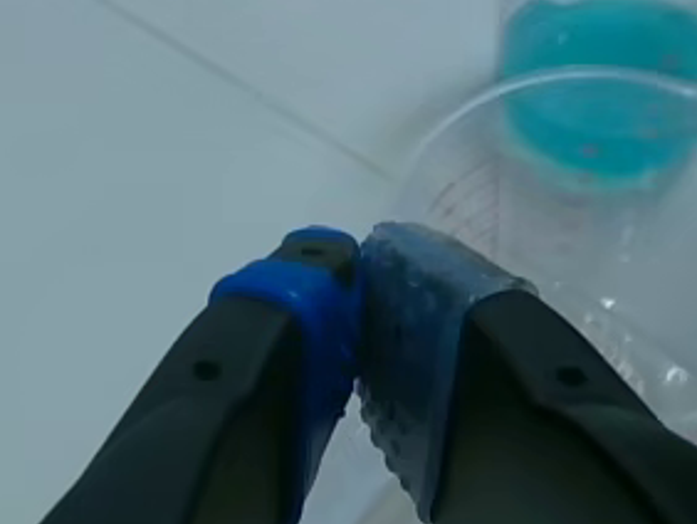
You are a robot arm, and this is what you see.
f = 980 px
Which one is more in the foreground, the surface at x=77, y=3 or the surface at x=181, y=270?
surface at x=181, y=270
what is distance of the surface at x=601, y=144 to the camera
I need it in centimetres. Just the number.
33.0
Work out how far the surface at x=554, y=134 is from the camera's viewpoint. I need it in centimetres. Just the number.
33.2
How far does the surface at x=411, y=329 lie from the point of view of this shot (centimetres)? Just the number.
11.5
